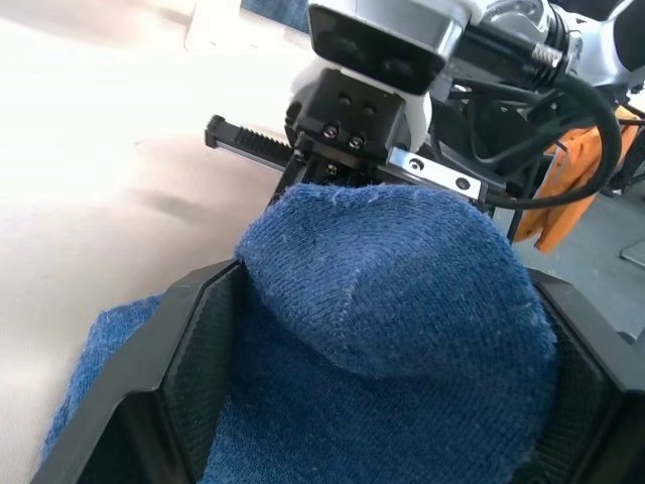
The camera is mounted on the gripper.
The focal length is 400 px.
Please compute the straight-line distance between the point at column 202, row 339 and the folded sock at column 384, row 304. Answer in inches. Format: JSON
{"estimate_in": 1.3}
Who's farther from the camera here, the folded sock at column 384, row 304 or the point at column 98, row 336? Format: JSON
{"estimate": "point at column 98, row 336"}
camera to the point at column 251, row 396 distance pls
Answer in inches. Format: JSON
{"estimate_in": 3.6}
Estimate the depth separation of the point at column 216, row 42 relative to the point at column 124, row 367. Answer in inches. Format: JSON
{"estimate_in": 11.0}
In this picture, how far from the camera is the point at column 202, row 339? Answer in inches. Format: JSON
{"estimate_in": 2.8}
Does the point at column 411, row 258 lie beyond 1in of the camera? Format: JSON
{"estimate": true}
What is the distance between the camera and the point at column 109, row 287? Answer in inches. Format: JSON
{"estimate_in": 5.3}
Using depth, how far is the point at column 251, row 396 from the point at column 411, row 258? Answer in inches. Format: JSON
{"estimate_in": 1.9}
